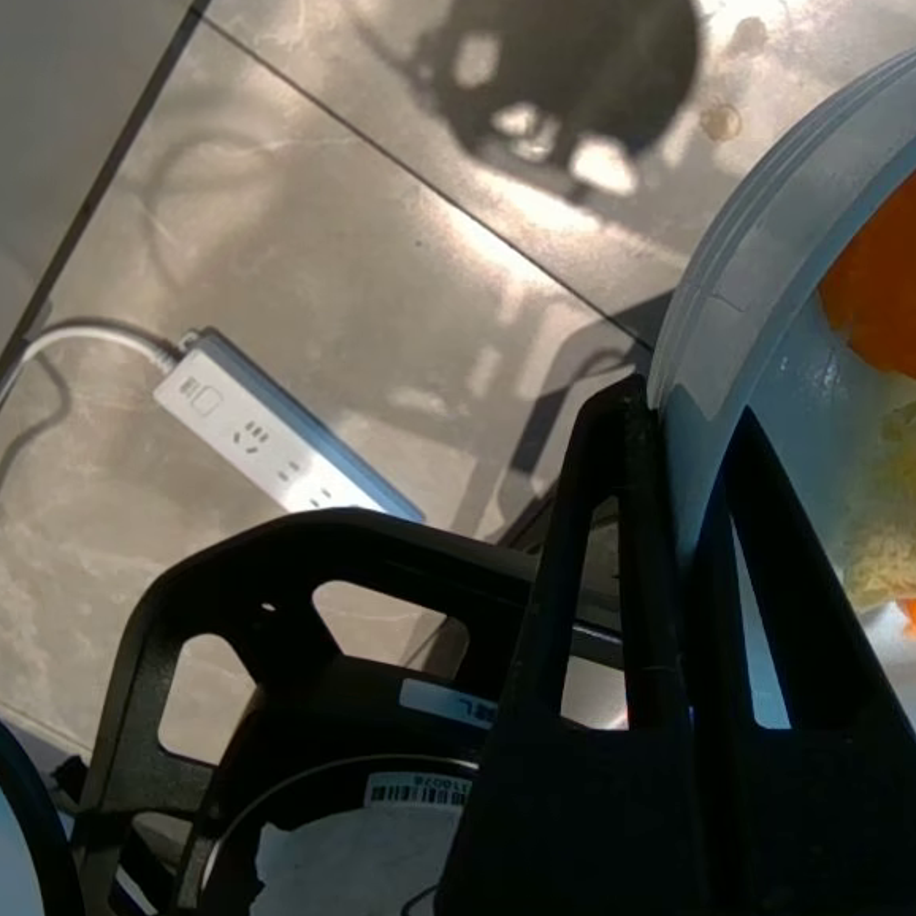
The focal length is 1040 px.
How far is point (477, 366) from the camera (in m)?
0.72
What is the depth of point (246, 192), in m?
0.67
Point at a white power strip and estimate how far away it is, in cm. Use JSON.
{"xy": [217, 393], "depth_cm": 70.3}
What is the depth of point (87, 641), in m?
0.84
